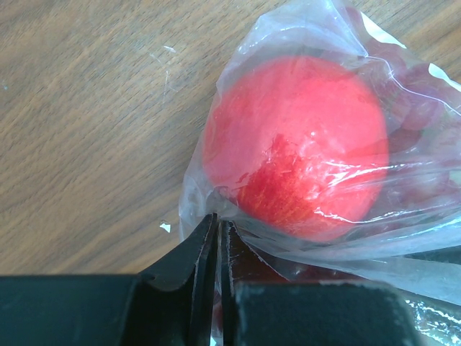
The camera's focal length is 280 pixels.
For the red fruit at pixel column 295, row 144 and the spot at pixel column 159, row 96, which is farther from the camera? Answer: spot at pixel column 159, row 96
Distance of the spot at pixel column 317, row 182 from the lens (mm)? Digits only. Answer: 104
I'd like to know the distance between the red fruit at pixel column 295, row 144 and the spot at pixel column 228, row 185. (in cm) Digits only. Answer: 3.0
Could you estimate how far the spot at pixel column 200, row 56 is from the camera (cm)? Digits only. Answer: 14.7
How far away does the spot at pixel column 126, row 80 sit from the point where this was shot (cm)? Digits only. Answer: 15.2
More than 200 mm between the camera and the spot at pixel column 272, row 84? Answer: No
